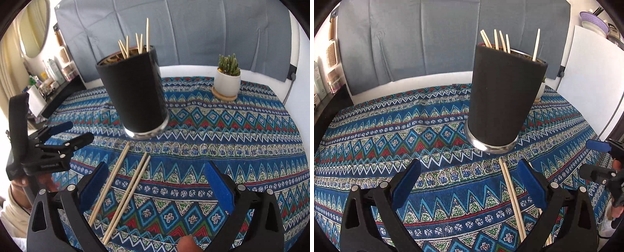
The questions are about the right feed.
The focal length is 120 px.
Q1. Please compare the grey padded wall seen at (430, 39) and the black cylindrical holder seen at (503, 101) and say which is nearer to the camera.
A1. The black cylindrical holder

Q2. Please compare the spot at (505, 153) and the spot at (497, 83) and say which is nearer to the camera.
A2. The spot at (497, 83)

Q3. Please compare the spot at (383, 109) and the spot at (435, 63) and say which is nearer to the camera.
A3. The spot at (383, 109)

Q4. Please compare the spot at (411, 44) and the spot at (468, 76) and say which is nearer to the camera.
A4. The spot at (411, 44)

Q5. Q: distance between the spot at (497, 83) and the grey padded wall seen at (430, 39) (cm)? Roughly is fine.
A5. 36 cm

